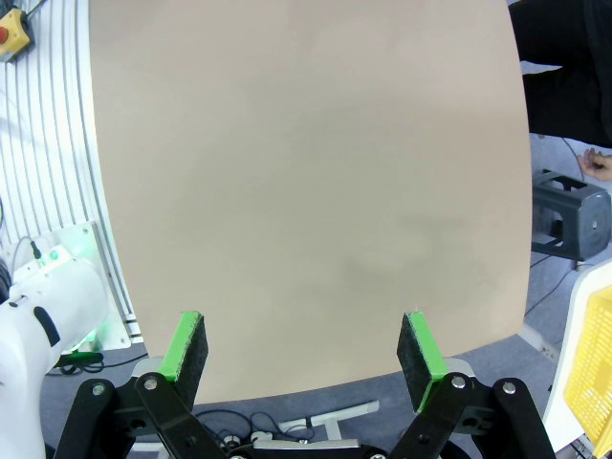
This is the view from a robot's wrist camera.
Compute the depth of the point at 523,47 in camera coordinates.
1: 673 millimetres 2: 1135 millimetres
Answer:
1
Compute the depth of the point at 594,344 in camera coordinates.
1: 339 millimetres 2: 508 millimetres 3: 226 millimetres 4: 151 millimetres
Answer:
2
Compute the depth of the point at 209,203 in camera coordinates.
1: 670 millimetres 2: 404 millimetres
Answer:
2
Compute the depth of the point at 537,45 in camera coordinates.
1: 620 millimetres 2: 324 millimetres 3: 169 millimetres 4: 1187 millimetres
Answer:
1
